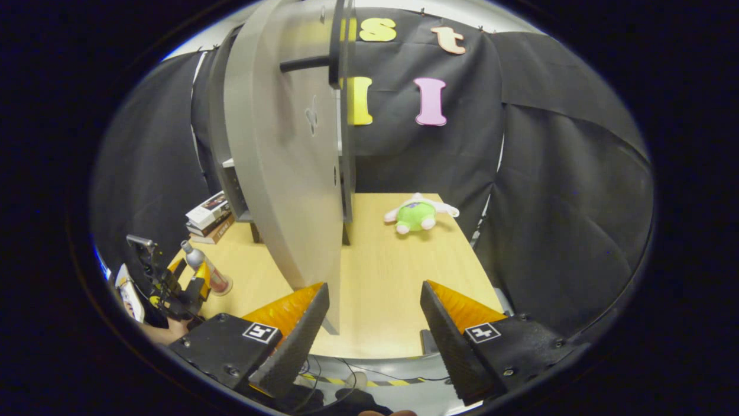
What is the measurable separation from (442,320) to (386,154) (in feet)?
2.855

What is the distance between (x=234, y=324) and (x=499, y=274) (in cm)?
119.9

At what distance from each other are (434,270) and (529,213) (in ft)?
2.117

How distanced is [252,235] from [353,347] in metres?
0.485

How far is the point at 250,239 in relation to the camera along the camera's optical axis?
551 mm

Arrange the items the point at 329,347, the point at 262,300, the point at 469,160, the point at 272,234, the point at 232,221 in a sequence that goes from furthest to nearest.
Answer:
the point at 469,160, the point at 232,221, the point at 262,300, the point at 329,347, the point at 272,234

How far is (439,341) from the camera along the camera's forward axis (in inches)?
3.23

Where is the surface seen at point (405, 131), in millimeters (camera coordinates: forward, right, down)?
(824, 167, -414)

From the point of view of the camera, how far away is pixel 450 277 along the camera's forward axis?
430 millimetres

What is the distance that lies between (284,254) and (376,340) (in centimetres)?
32.6

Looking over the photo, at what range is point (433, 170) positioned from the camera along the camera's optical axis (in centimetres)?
88.8

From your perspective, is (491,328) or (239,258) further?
(239,258)

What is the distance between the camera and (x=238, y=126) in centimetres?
6.3

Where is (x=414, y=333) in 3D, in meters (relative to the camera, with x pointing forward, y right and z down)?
(0.300, 0.091, 0.289)

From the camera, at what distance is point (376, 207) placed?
2.376 ft

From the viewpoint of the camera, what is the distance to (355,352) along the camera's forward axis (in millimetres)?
264

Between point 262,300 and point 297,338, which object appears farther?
point 262,300

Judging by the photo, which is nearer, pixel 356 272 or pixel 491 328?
pixel 491 328

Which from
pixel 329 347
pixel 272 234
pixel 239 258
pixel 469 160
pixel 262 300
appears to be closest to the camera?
pixel 272 234

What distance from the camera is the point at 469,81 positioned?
2.178ft

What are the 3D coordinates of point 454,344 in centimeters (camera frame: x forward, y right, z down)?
(6.4, 4.2, 7.7)

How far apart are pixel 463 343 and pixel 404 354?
1.036ft

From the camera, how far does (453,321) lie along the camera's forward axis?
0.082 m
